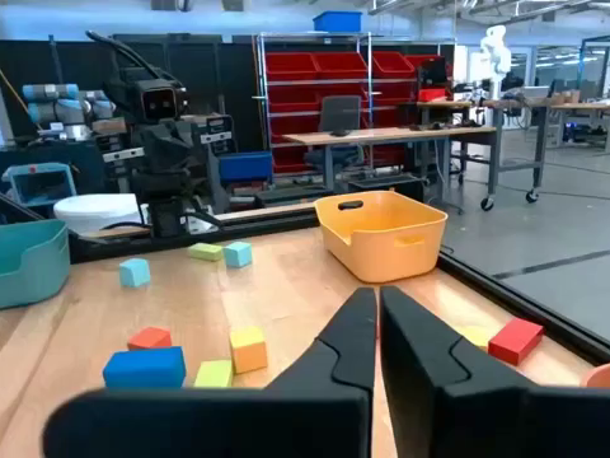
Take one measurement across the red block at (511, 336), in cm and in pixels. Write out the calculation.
Actual size ≈ 3.2 cm
Edges: (503, 328), (527, 352)
Apparent size = √((527 − 503)² + (352 − 328)²) = 34 px
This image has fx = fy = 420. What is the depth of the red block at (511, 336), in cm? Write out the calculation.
Depth = focal length × actual size ÷ apparent size = 420 × 3.2 ÷ 34 = 39.5 cm
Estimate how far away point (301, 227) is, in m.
0.797
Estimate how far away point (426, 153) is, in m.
3.698
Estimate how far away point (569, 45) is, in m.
4.871
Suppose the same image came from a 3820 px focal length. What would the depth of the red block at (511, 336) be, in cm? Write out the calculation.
Depth = focal length × actual size ÷ apparent size = 3820 × 3.2 ÷ 34 = 359.5 cm
